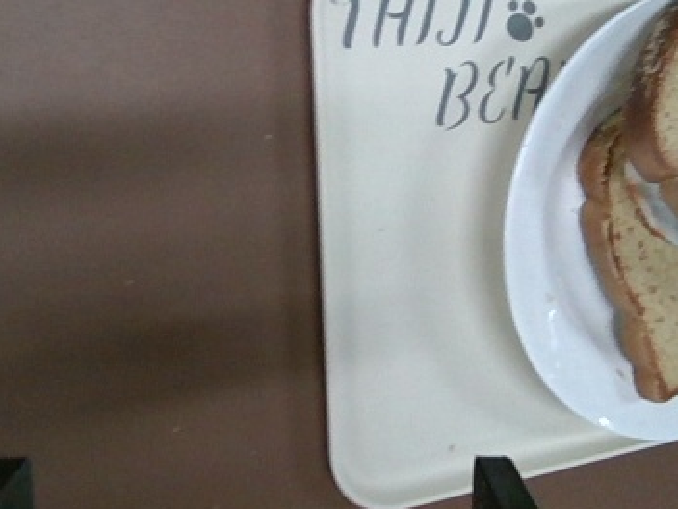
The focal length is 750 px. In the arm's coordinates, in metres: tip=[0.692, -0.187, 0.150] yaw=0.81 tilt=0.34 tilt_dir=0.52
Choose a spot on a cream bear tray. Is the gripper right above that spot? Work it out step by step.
Cream bear tray: at (413, 295)
Where the gripper would land: (154, 274)
Error right in the image ≈ 0.119 m
Error up in the image ≈ -0.023 m
Image right, in the arm's axes = (cos(yaw), sin(yaw)) = (cos(0.81), sin(0.81)) = (0.689, 0.724)
Image up, in the arm's axes = (-sin(yaw), cos(yaw)) = (-0.724, 0.689)
Move = error right * image right + error up * image up = 0.119 * (0.689, 0.724) + (-0.023) * (-0.724, 0.689) = (0.099, 0.070) m
Goal = tip + move = (0.692, -0.187) + (0.099, 0.070) = (0.791, -0.117) m
Length of the move = sqrt(0.099^2 + 0.070^2) = 0.121 m
Lined up (within 0.02 m)? 0.121 >= 0.02, so no
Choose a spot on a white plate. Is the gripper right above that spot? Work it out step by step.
White plate: at (551, 222)
Where the gripper would land: (154, 274)
Error right in the image ≈ 0.192 m
Error up in the image ≈ 0.006 m
Image right, in the arm's axes = (cos(yaw), sin(yaw)) = (cos(0.81), sin(0.81)) = (0.689, 0.724)
Image up, in the arm's axes = (-sin(yaw), cos(yaw)) = (-0.724, 0.689)
Move = error right * image right + error up * image up = 0.192 * (0.689, 0.724) + 0.006 * (-0.724, 0.689) = (0.128, 0.143) m
Goal = tip + move = (0.692, -0.187) + (0.128, 0.143) = (0.820, -0.044) m
Length of the move = sqrt(0.128^2 + 0.143^2) = 0.192 m
Lined up (within 0.02 m)? 0.192 >= 0.02, so no
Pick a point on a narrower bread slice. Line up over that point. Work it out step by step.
Narrower bread slice: at (673, 307)
Where the gripper would land: (154, 274)
Error right in the image ≈ 0.245 m
Error up in the image ≈ -0.036 m
Image right, in the arm's axes = (cos(yaw), sin(yaw)) = (cos(0.81), sin(0.81)) = (0.689, 0.724)
Image up, in the arm's axes = (-sin(yaw), cos(yaw)) = (-0.724, 0.689)
Move = error right * image right + error up * image up = 0.245 * (0.689, 0.724) + (-0.036) * (-0.724, 0.689) = (0.195, 0.153) m
Goal = tip + move = (0.692, -0.187) + (0.195, 0.153) = (0.887, -0.034) m
Length of the move = sqrt(0.195^2 + 0.153^2) = 0.248 m
Lined up to begin with (within 0.02 m)? 0.248 >= 0.02, so no
